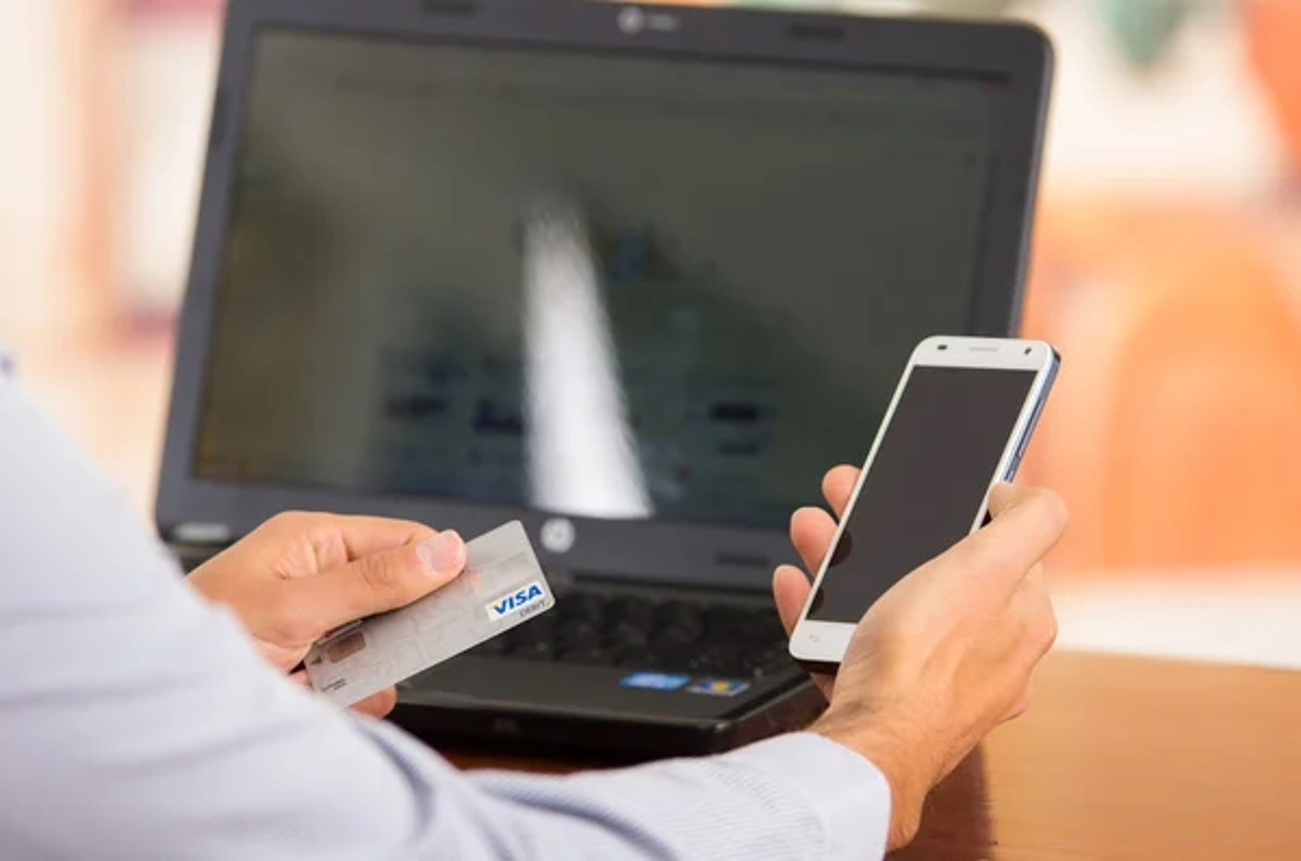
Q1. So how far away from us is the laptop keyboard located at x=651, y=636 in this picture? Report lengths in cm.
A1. 115.1 centimeters

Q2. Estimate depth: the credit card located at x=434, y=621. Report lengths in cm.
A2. 101.6 centimeters

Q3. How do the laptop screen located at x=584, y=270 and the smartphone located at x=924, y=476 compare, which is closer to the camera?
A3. The smartphone

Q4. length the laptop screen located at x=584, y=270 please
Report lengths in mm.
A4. 316 millimeters

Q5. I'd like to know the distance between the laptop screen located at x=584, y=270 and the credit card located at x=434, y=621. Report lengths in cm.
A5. 28.7 centimeters

